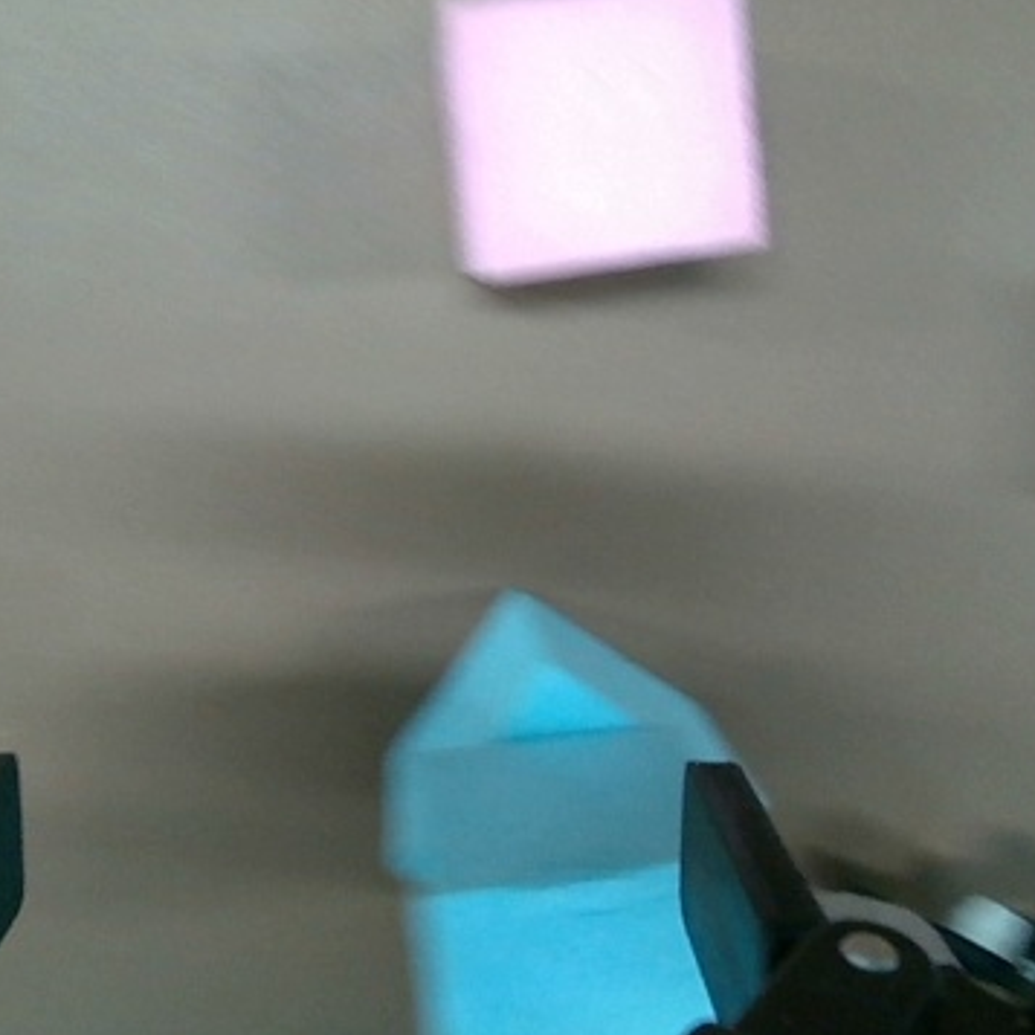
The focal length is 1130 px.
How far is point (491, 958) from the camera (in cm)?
19.6
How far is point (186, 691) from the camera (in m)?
0.308
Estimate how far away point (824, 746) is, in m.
0.316
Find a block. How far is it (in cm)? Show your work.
Location: (601, 117)
Endpoints: (447, 142), (755, 110)
Size in the image = √((755 − 447)² + (142 − 110)²) = 310 px
Actual size ≈ 6.7 cm
Distance from the camera = focal length × actual size / size in the image = 1130 × 6.7 / 310 = 24.4 cm
